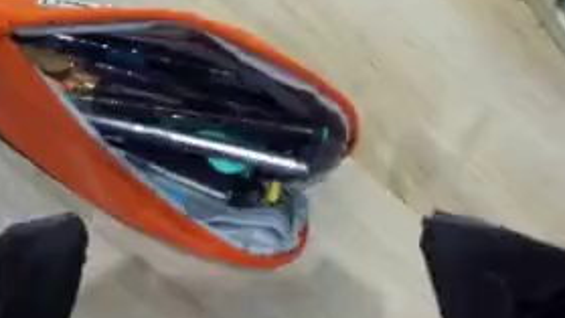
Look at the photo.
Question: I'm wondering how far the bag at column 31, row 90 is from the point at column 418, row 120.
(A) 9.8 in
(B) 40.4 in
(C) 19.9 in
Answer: (A)

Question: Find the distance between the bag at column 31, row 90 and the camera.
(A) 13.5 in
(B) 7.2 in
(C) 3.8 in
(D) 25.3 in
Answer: (A)

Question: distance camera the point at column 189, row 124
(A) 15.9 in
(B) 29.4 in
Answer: (A)

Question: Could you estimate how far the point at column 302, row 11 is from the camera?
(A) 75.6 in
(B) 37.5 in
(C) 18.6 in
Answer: (C)

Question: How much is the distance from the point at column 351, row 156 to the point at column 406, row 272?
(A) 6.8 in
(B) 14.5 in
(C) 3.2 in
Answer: (C)

